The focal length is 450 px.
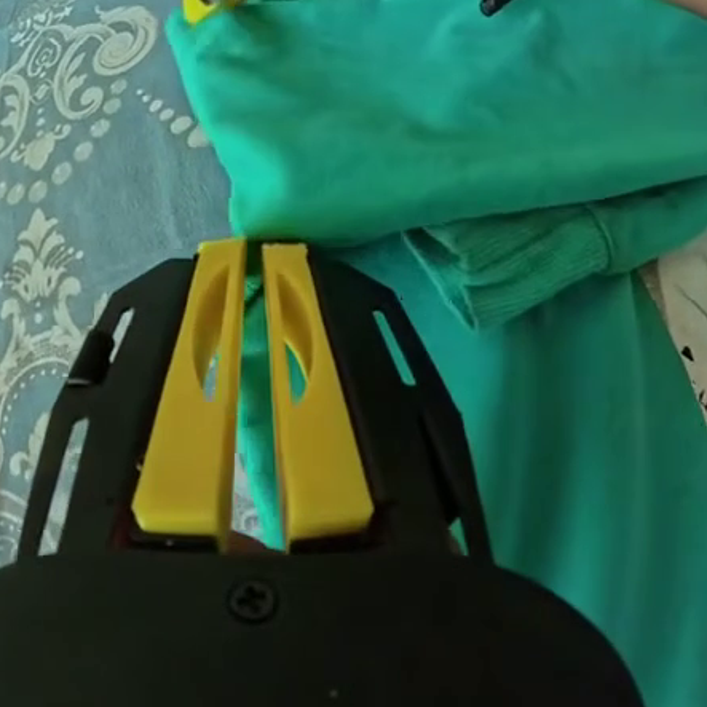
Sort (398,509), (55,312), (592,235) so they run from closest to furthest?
(398,509) → (592,235) → (55,312)

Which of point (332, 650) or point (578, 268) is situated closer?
point (332, 650)

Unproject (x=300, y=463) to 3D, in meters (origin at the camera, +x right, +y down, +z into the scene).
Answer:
(-0.008, 0.019, 0.075)

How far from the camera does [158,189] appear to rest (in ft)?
0.772

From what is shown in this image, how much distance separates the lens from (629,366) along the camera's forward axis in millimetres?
182

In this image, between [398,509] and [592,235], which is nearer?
[398,509]

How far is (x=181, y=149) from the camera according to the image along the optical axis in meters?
0.239

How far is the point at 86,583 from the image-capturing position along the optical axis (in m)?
0.049

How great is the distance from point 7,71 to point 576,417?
538 mm

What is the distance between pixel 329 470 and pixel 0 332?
270 mm

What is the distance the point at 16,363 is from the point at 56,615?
9.67 inches

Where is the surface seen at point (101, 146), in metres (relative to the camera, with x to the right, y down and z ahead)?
(-0.171, -0.140, 0.248)

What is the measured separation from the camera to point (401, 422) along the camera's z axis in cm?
8.3

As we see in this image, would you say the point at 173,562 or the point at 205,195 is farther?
the point at 205,195

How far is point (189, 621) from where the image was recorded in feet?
0.162

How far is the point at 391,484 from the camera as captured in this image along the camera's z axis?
7.4 cm

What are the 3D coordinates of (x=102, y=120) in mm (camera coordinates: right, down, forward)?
(-176, -164, 254)

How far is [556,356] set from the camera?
0.196 metres

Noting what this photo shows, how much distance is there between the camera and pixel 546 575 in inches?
6.80

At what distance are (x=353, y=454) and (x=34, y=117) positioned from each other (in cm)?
38.1

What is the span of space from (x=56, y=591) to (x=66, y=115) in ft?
1.155

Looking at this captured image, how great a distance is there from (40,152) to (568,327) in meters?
0.365

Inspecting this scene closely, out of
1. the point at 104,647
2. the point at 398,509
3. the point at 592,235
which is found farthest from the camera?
the point at 592,235
